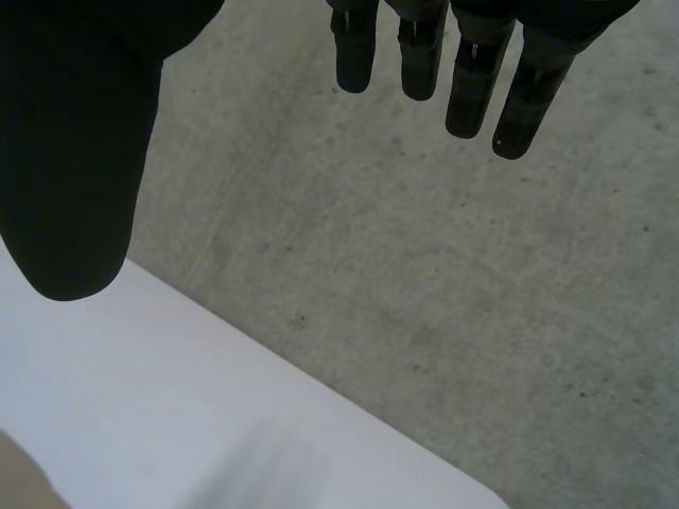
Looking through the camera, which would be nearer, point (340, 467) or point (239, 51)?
point (340, 467)

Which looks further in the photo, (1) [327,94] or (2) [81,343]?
(1) [327,94]

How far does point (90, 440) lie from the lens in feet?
1.216

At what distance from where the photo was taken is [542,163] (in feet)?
2.011

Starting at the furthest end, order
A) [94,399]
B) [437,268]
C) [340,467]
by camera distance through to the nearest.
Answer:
[437,268], [340,467], [94,399]

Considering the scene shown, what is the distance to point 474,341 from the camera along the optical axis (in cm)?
65.3

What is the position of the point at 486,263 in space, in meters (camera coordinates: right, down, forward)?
(0.231, 0.019, 0.640)

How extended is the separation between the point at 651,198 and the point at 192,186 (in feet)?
2.323

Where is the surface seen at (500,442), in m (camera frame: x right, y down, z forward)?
(0.261, 0.305, 0.658)

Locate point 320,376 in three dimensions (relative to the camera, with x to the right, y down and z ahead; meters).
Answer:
(-0.025, 0.212, 0.702)

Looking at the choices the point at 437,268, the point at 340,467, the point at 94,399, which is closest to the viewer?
the point at 94,399

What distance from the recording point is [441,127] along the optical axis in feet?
2.085

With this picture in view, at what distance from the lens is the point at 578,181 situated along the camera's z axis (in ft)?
1.988

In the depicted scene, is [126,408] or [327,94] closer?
[126,408]

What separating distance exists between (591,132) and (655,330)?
304 millimetres

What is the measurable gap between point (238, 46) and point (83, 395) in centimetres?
55.6

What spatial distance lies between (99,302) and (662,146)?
0.815 metres

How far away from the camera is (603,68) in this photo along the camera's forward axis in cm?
58.8

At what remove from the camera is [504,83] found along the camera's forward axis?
2.017ft

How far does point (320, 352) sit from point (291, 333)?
5.9 centimetres

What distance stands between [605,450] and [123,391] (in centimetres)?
68.2

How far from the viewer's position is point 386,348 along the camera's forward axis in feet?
2.227

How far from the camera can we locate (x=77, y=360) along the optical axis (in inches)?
17.71
